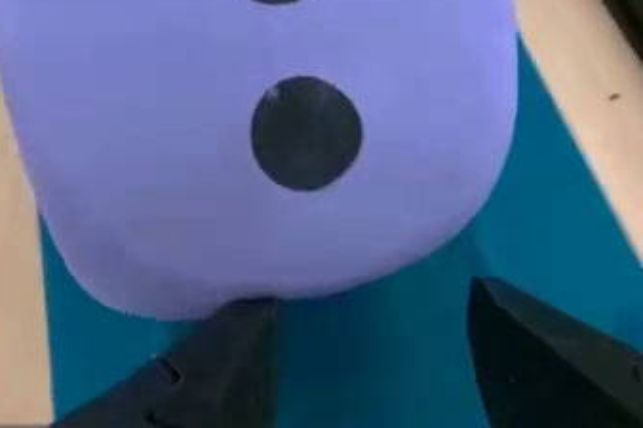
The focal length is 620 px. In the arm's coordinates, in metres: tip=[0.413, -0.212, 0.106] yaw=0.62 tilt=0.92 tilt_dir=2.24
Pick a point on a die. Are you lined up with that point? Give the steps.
Die: pixel (234, 78)
Where the gripper would land if lowered straight down: (369, 299)
Gap right in the image ~ -0.019 m
Gap up in the image ~ 0.017 m
Image right, in the arm's axes = (cos(yaw), sin(yaw)) = (cos(0.62), sin(0.62)) = (0.814, 0.581)
Image up, in the arm's axes = (-sin(yaw), cos(yaw)) = (-0.581, 0.814)
Move = gap right * image right + gap up * image up = -0.019 * (0.814, 0.581) + 0.017 * (-0.581, 0.814) = (-0.025, 0.003) m
New position = tip + move = (0.413, -0.212) + (-0.025, 0.003) = (0.388, -0.209) m
Distance to move = sqrt((-0.025)**2 + 0.003**2) = 0.025 m
Lined up (within 0.02 m)? 0.025 >= 0.02, so no
